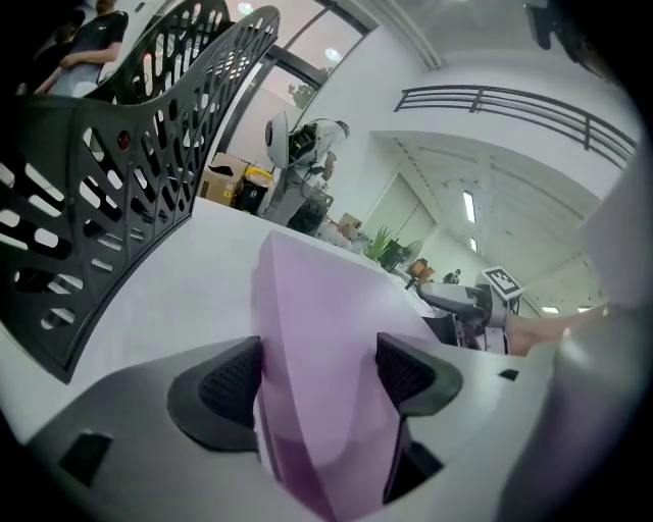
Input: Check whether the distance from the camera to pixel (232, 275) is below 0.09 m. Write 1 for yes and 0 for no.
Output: 0
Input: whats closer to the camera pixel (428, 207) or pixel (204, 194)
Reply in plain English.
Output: Closer: pixel (204, 194)
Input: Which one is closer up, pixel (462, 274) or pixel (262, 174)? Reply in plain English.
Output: The closer one is pixel (262, 174).
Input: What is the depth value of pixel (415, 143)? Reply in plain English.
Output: 2.27 m, roughly.
